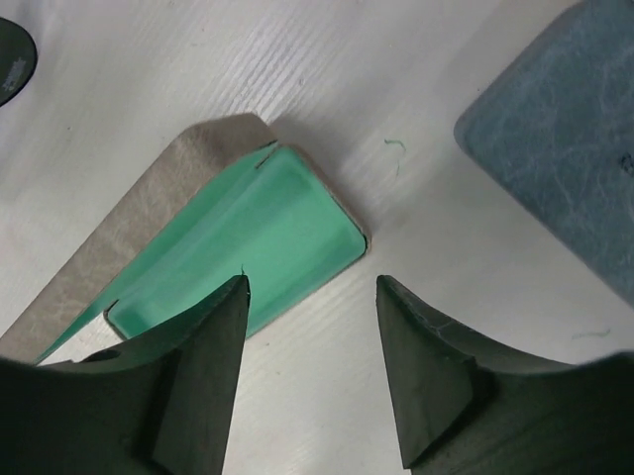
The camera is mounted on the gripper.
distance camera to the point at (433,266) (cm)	19.5
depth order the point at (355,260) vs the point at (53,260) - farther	point at (53,260)
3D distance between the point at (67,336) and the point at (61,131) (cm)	12.3
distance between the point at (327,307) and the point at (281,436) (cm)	10.5
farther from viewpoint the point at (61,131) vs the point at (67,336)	point at (61,131)
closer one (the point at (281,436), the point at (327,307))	point at (327,307)
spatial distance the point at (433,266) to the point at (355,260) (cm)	4.0
